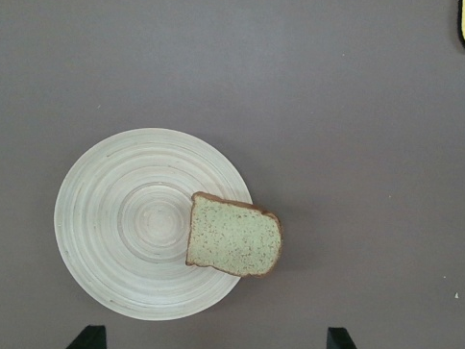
the bread at pixel <235, 236> width estimate ... 5.5 inches.
the bread at pixel <235, 236> camera depth ... 21.7 inches.
the plate at pixel <122, 203> observed depth ... 22.6 inches.
